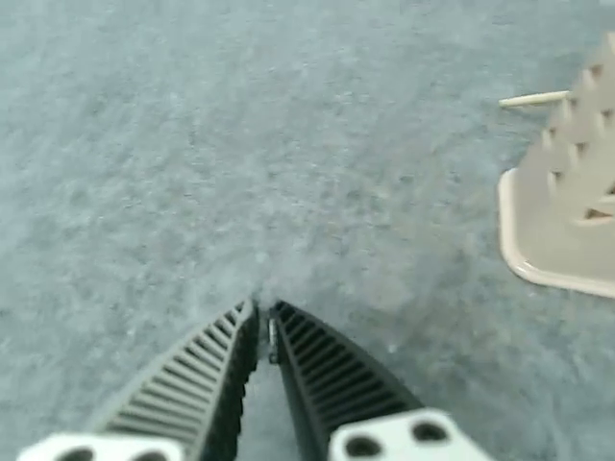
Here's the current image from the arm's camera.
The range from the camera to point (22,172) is 20 cm.
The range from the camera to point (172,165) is 21 cm.
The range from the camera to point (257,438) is 15 cm.
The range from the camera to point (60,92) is 23 cm.
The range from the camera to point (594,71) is 16 cm.
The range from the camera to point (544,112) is 23 cm.
